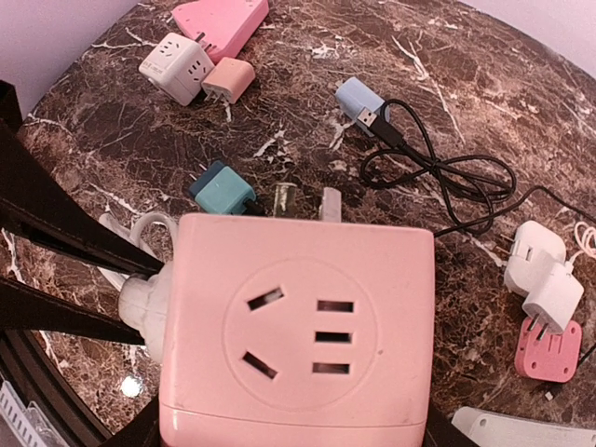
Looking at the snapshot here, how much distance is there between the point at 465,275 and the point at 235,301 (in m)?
0.238

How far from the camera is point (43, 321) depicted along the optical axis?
0.065m

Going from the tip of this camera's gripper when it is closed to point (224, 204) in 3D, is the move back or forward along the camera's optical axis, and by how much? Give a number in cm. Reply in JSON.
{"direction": "forward", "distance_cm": 16.1}

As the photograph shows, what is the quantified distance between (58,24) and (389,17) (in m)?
0.538

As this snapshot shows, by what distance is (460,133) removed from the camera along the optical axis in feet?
0.927

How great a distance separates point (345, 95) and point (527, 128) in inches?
8.54

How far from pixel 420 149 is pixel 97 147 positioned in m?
0.362

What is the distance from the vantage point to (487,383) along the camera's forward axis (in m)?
0.205

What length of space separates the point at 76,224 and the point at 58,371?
288 mm

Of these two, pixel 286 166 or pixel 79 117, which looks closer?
pixel 286 166

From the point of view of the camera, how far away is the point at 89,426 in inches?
8.84

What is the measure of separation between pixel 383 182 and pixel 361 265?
0.224 metres

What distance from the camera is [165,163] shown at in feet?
1.012

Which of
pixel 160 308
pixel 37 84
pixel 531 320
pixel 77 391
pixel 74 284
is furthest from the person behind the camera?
pixel 37 84

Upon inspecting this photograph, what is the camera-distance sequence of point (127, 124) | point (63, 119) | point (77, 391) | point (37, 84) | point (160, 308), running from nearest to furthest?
point (160, 308), point (77, 391), point (127, 124), point (63, 119), point (37, 84)

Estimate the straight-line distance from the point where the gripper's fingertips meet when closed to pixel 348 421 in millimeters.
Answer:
42

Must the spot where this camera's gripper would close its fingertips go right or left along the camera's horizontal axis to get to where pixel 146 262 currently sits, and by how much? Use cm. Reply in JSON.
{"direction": "left", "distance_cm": 4.7}

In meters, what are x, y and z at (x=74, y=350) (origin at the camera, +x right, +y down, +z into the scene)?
(-0.215, 0.126, 0.252)

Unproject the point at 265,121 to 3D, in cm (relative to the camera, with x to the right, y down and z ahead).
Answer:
(-2.4, -10.4, 31.0)

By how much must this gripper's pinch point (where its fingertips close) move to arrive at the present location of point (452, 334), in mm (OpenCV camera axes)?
(131, 37, 130)

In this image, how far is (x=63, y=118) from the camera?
36.4cm

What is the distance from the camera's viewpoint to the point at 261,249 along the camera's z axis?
6.6 cm

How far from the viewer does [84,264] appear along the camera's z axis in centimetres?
28.2

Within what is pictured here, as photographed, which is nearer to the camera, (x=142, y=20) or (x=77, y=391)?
(x=77, y=391)

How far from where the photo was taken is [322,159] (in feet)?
0.946

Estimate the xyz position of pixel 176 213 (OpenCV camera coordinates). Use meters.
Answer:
(-0.106, -0.010, 0.288)
